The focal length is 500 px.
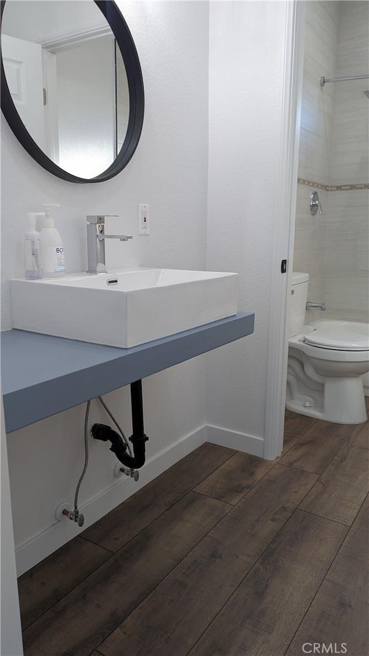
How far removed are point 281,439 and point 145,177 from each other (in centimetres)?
129

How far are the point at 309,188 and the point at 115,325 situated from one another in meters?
2.32

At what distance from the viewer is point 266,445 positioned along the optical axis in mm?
2242

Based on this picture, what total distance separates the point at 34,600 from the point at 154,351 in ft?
2.67

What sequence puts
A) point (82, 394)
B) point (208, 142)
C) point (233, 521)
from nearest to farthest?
point (82, 394) → point (233, 521) → point (208, 142)

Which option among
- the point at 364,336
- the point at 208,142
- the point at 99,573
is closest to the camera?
the point at 99,573

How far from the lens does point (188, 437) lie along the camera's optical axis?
2.29 metres

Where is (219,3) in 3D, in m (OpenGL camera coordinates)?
(0.15, 1.34, -2.05)

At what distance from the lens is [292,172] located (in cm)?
203

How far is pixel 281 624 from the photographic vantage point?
4.34 ft

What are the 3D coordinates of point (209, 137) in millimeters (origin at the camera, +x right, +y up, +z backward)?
(107, 830, -2178)

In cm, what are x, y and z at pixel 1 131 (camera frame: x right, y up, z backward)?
(-47, 50, -128)

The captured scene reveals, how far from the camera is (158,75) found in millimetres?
1845

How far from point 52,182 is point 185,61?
90 cm

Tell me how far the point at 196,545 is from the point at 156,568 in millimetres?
172

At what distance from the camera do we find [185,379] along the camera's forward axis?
223cm

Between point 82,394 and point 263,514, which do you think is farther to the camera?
point 263,514

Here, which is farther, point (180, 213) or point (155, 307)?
point (180, 213)

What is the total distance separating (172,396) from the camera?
2.14 metres

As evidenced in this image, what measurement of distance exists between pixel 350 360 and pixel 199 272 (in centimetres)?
127

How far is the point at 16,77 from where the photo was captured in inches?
52.2

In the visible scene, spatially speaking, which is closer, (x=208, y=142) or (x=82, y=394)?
(x=82, y=394)

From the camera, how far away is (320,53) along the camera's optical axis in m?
2.98
